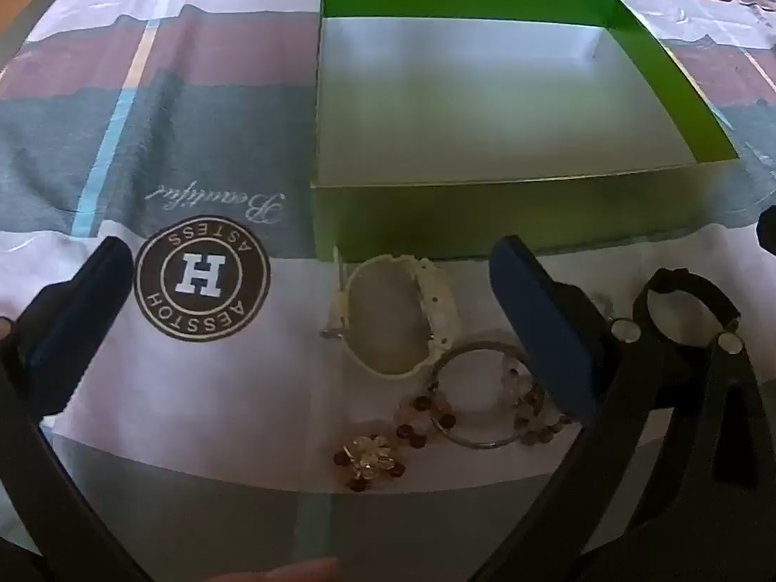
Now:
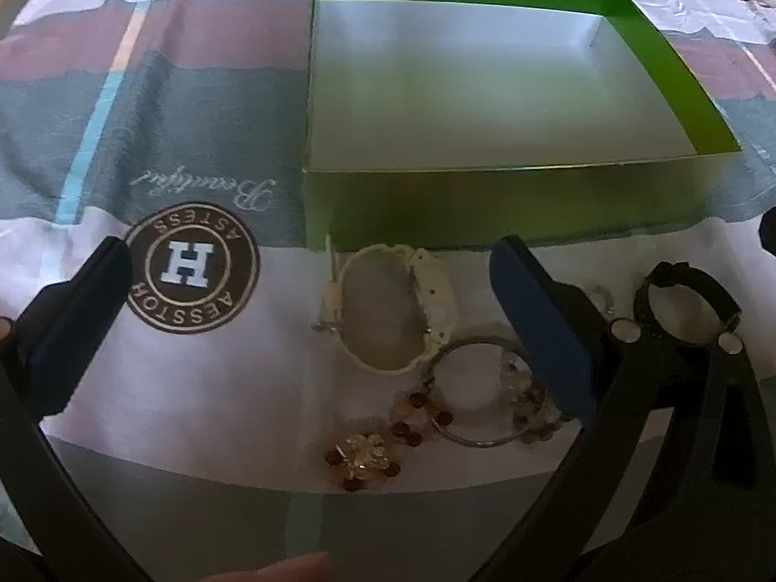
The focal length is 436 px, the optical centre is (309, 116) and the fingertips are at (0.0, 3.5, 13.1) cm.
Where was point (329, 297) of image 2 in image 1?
[337, 305]
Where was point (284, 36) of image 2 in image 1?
[292, 53]
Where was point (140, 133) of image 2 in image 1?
[154, 149]
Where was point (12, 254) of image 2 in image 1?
[29, 266]
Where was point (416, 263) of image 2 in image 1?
[420, 273]
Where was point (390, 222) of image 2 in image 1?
[396, 233]
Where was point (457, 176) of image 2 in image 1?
[458, 188]
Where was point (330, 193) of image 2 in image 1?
[337, 207]
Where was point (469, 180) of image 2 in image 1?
[471, 192]
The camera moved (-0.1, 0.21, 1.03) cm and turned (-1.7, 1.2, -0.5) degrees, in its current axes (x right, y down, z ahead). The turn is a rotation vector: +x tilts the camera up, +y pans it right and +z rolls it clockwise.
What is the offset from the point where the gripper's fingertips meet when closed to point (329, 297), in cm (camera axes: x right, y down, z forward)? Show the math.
Same point in image 1: (337, 305)
Lens distortion: small
With the camera's turn undone = (337, 305) rotated by (1.7, -1.2, 0.5) degrees = (326, 290)
Disparity in y = 290 - 297 = -7 px, too small to triangulate
Estimated depth ≈ 19.9 cm
Right of the camera ≈ 1.0 cm
Down from the camera ≈ 8.8 cm
Offset = (right, down, depth) - fingertips = (1.0, 8.8, 19.9) - (0.0, 3.5, 13.1) = (1.0, 5.3, 6.8) cm
If I closed now, would that point be between the fingertips? no
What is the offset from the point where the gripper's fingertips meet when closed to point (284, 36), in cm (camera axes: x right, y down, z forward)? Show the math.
Same point in image 1: (292, 53)
Lens distortion: small
With the camera's turn undone = (292, 53) rotated by (1.7, -1.2, 0.5) degrees = (283, 39)
Disparity in y = 39 - 36 = 3 px, too small to triangulate
Estimated depth ≈ 37.8 cm
Right of the camera = (x - centre x) * depth / focal length = (284 - 309) * 37.8 / 436 = -2.2 cm
Down from the camera = (y - centre y) * depth / focal length = (36 - 116) * 37.8 / 436 = -6.9 cm
Offset = (right, down, depth) - fingertips = (-2.2, -6.9, 37.8) - (0.0, 3.5, 13.1) = (-2.2, -10.4, 24.7) cm
If I closed now, would that point be between the fingertips? no
